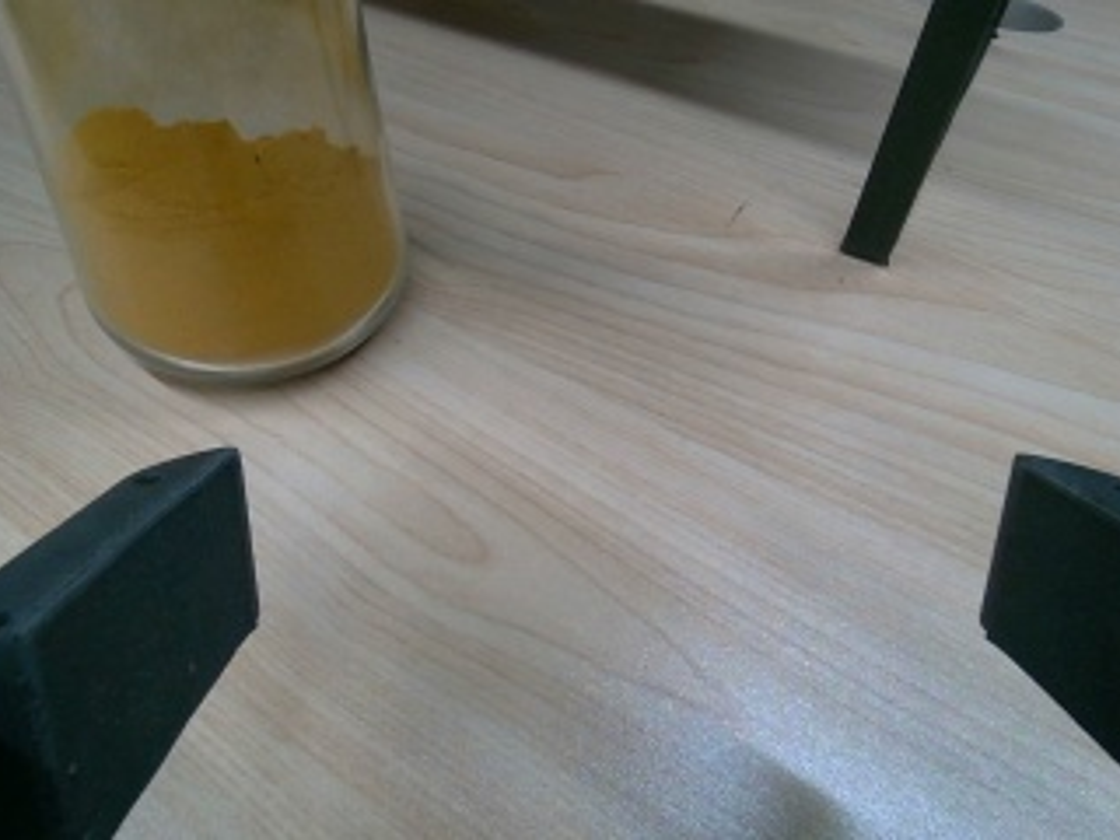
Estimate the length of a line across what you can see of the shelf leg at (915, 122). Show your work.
Real size ≈ 1.2 cm
Edge pixels: (891, 113), (947, 135)
Apparent size = √((947 − 891)² + (135 − 113)²) = 60 px
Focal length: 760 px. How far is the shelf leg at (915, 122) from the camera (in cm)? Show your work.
Distance from the camera = focal length × real size / apparent size = 760 × 1.2 / 60 = 15.2 cm
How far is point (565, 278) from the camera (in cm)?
16.1
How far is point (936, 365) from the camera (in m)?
0.15
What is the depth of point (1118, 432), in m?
0.14
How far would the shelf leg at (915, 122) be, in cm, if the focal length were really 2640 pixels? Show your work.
Distance from the camera = focal length × real size / apparent size = 2640 × 1.2 / 60 = 52.8 cm
